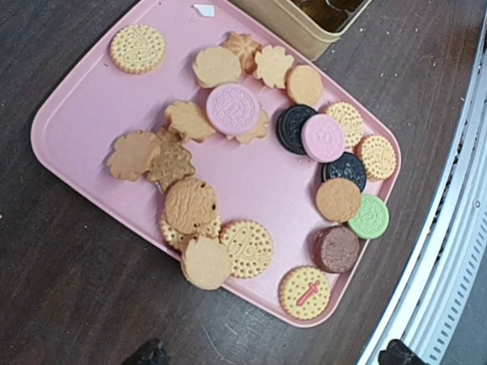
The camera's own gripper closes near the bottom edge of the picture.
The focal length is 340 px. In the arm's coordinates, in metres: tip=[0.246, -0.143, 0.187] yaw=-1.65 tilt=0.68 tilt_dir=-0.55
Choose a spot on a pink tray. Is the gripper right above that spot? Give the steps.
Pink tray: at (265, 184)
Going straight down, the gripper lands at: (203, 291)
Offset right in the picture ≈ 0.057 m
Offset up in the picture ≈ 0.086 m
Picture right, in the arm's axes = (cos(yaw), sin(yaw)) = (cos(-1.65), sin(-1.65)) = (-0.079, -0.997)
Picture up, in the arm's axes = (-sin(yaw), cos(yaw)) = (0.997, -0.079)
Move = offset right × picture right + offset up × picture up = 0.057 × (-0.079, -0.997) + 0.086 × (0.997, -0.079) = (0.081, -0.064) m
Target = tip + move = (0.246, -0.143) + (0.081, -0.064) = (0.327, -0.207) m
Length of the move = √(0.081² + (-0.064)²) = 0.103 m
Lined up (within 0.02 m)? 0.103 ≥ 0.02, so no
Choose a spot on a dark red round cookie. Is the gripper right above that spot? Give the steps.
Dark red round cookie: at (336, 245)
Going straight down, the gripper lands at: (203, 291)
Offset right in the picture ≈ 0.120 m
Offset up in the picture ≈ 0.034 m
Picture right, in the arm's axes = (cos(yaw), sin(yaw)) = (cos(-1.65), sin(-1.65)) = (-0.079, -0.997)
Picture up, in the arm's axes = (-sin(yaw), cos(yaw)) = (0.997, -0.079)
Move = offset right × picture right + offset up × picture up = 0.120 × (-0.079, -0.997) + 0.034 × (0.997, -0.079) = (0.024, -0.122) m
Target = tip + move = (0.246, -0.143) + (0.024, -0.122) = (0.270, -0.265) m
Length of the move = √(0.024² + (-0.122)²) = 0.124 m
Lined up (within 0.02 m)? 0.124 ≥ 0.02, so no
